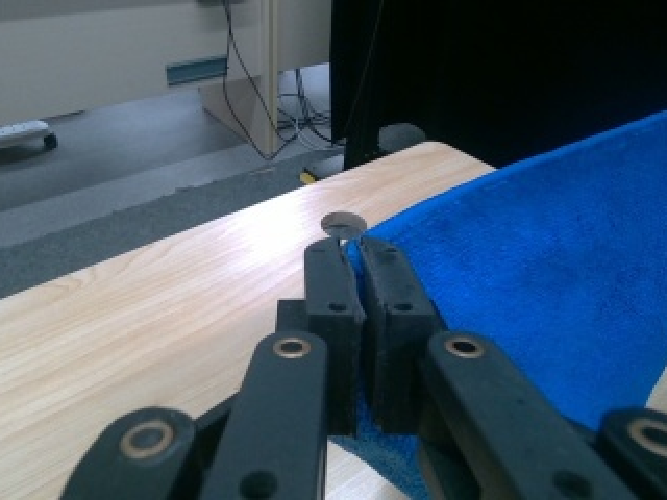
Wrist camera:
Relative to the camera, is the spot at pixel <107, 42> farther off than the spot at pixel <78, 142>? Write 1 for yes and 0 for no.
0

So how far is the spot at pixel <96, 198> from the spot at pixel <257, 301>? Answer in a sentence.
Measured point to point, the spot at pixel <96, 198> and the spot at pixel <257, 301> are 130.2 cm apart.

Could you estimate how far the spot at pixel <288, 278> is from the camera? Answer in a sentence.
The distance between the camera and the spot at pixel <288, 278> comes out to 41.4 cm.

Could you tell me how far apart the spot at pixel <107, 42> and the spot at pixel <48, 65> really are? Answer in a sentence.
The Euclidean distance from the spot at pixel <107, 42> to the spot at pixel <48, 65> measures 16.6 cm.

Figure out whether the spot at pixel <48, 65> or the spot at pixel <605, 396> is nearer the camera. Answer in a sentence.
Between the spot at pixel <48, 65> and the spot at pixel <605, 396>, the nearer to the camera turns out to be the spot at pixel <605, 396>.

